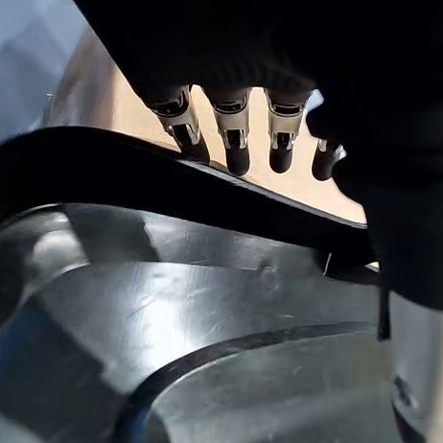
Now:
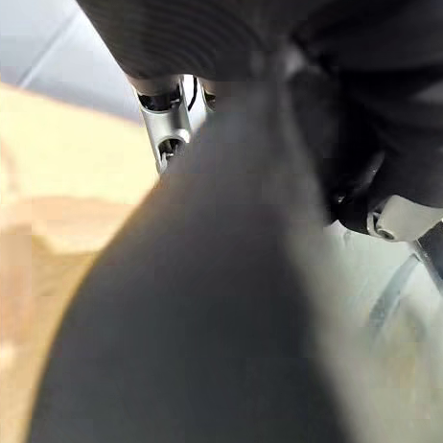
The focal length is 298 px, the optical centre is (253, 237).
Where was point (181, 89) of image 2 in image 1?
moved
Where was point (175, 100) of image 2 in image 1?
on the gripper
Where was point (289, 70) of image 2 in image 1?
moved
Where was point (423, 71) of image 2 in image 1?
on the gripper
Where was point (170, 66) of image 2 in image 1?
on the gripper
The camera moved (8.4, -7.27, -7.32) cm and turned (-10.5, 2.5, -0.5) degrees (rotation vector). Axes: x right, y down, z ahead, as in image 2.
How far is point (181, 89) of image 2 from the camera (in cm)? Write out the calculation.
Match in image 1: it moved, so can't triangulate
Depth: about 10.4 cm
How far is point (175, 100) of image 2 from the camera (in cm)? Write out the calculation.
Match in image 1: it moves with the camera, so can't triangulate
Depth: about 10.7 cm
